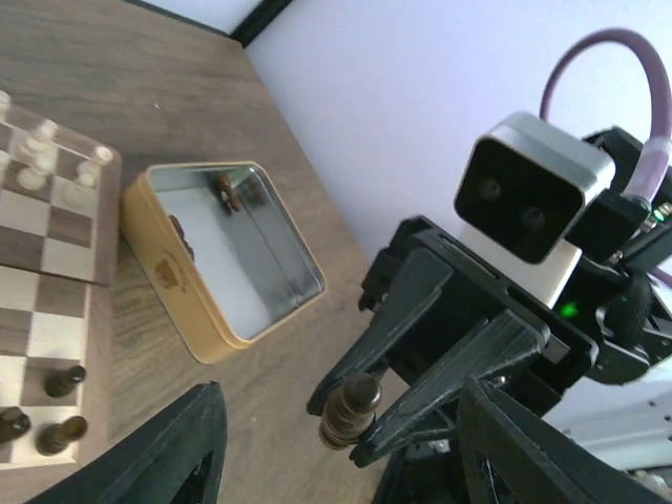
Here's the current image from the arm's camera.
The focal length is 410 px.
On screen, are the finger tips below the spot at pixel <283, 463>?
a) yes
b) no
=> b)
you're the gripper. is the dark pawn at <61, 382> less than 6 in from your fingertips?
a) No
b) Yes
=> a)
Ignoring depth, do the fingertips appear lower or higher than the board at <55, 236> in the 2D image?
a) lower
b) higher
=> a)
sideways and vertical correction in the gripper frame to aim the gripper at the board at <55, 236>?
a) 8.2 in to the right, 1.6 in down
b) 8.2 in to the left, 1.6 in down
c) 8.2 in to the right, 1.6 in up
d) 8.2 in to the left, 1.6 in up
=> b)
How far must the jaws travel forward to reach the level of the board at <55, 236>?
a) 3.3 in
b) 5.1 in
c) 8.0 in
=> c)
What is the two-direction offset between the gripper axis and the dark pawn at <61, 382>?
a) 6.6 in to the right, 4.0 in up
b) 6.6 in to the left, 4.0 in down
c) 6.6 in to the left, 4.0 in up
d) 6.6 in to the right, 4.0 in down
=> b)
